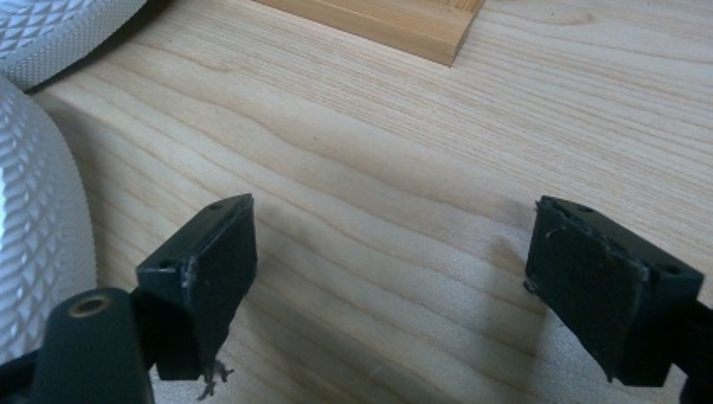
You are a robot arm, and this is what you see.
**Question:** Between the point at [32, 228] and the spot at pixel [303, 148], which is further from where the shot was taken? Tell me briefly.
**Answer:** Probably the spot at pixel [303, 148].

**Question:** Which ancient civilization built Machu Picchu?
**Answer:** Machu Picchu was built by the Inca civilization.

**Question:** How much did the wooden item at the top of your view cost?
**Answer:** I can't tell what it cost from a photo.

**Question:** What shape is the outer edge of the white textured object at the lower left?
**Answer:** Curved and rounded

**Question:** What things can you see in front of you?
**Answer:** I can see two black gripper fingers, white textured objects on the left, and part of a wooden item at the top, all over a light wood-grain surface.

